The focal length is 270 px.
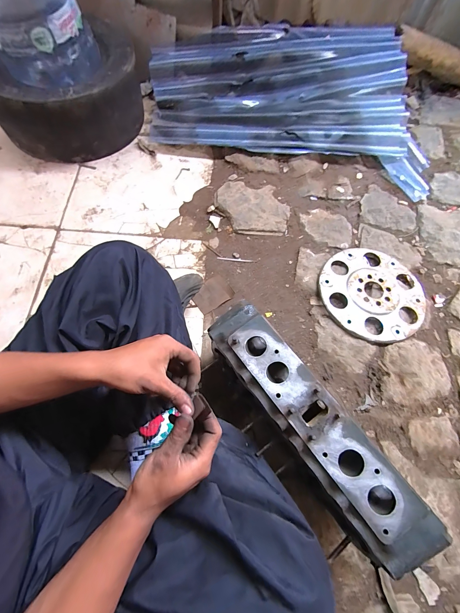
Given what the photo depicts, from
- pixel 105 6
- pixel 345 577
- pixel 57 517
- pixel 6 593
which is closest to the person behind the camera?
pixel 6 593

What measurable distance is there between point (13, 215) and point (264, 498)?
0.89 meters

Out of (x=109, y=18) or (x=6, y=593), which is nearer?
(x=6, y=593)

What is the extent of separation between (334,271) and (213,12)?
0.95 meters

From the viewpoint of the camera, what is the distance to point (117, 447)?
1.681 ft

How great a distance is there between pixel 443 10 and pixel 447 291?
0.99 m

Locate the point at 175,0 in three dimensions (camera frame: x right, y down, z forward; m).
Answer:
(-0.169, -0.931, 0.873)

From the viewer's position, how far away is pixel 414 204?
832 millimetres

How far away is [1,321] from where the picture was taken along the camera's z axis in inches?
23.70

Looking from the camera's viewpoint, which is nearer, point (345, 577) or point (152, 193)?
point (345, 577)

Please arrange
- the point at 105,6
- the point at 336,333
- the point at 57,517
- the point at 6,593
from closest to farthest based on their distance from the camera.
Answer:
the point at 6,593
the point at 57,517
the point at 336,333
the point at 105,6

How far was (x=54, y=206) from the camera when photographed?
0.76 metres

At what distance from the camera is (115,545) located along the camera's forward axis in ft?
0.89

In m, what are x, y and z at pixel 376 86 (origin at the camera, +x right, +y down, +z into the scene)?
(0.446, -0.669, 0.868)

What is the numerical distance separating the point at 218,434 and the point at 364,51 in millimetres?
1157

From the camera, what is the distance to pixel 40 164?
32.61 inches

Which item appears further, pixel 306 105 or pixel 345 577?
pixel 306 105

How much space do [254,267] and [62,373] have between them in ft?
1.73

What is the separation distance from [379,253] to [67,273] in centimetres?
74.3

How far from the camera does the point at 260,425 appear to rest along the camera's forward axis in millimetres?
513

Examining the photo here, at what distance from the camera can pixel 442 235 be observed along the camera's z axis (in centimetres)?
77.4

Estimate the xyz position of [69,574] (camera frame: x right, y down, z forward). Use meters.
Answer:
(-0.171, 0.287, 0.264)

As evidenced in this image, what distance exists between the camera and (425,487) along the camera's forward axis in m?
0.52
